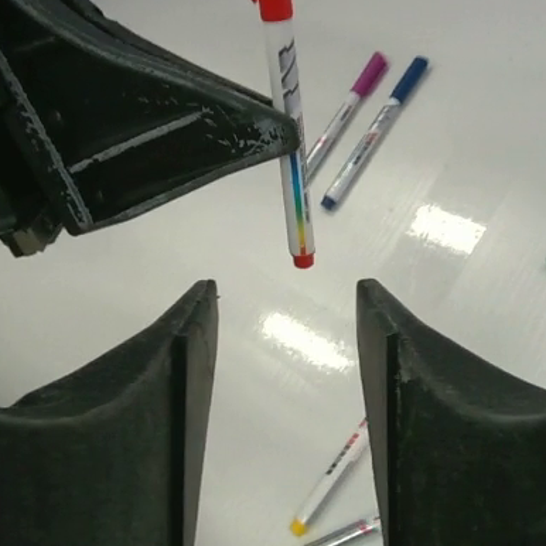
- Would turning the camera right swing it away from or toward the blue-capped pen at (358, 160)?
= toward
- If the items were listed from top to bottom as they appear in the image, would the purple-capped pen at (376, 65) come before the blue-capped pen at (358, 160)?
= yes
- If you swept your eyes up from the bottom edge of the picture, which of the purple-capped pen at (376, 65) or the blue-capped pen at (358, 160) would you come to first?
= the blue-capped pen
